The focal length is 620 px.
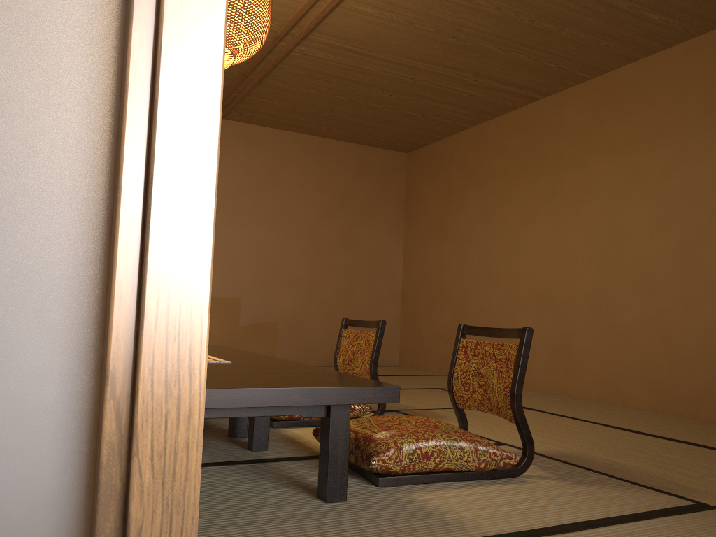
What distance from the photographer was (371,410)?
126 inches

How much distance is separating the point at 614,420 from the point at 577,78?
2694 millimetres

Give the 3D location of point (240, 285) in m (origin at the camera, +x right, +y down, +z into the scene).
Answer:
(-1.20, 0.05, 6.33)

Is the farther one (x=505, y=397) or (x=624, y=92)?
(x=624, y=92)

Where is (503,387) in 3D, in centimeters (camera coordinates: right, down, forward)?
(55, 40, 235)

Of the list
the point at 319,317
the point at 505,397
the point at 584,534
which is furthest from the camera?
the point at 319,317

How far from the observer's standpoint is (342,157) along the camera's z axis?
272 inches

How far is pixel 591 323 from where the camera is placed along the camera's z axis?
4.72 m

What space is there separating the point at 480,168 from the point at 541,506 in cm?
456

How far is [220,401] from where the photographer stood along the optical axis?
62.8 inches

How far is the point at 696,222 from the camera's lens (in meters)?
4.01

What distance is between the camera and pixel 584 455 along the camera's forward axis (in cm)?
268

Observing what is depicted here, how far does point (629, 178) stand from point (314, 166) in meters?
3.36

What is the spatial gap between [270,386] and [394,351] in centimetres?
552

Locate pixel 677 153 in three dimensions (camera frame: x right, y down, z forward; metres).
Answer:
(2.15, -0.86, 4.17)

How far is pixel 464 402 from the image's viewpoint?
261 cm

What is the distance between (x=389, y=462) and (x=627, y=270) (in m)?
3.14

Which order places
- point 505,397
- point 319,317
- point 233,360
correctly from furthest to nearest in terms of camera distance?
point 319,317 → point 233,360 → point 505,397

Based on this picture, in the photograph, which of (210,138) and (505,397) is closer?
(210,138)

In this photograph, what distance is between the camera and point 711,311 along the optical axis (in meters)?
3.89

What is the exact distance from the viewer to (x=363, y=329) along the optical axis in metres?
6.97

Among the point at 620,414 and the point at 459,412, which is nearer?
the point at 459,412

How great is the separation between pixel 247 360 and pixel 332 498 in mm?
865
